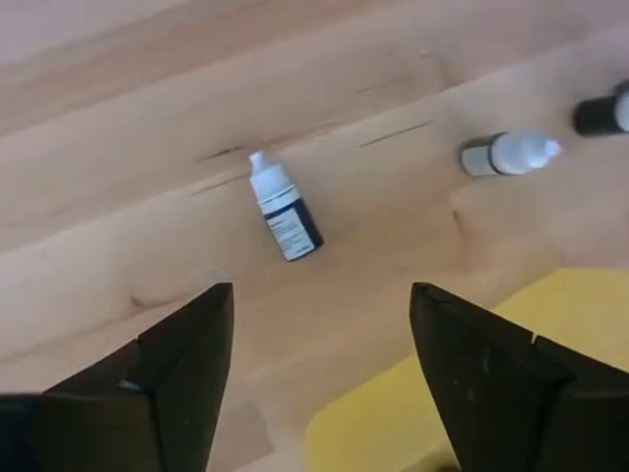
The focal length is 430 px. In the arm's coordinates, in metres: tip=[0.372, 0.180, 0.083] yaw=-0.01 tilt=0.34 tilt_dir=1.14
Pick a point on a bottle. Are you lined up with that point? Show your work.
Bottle: pixel (283, 207)
Where the gripper would land: (286, 263)
Offset right in the picture ≈ -0.004 m
Offset up in the picture ≈ 0.026 m
Picture right, in the arm's axes = (cos(yaw), sin(yaw)) = (cos(-0.01), sin(-0.01)) = (1.000, -0.010)
Picture up, in the arm's axes = (-sin(yaw), cos(yaw)) = (0.010, 1.000)
Move = offset right * picture right + offset up * picture up = -0.004 * (1.000, -0.010) + 0.026 * (0.010, 1.000) = (-0.004, 0.026) m
Goal = tip + move = (0.372, 0.180) + (-0.004, 0.026) = (0.368, 0.206) m
Distance to move = sqrt((-0.004)^2 + 0.026^2) = 0.026 m
Lined up (within 0.02 m)? 0.026 >= 0.02, so no
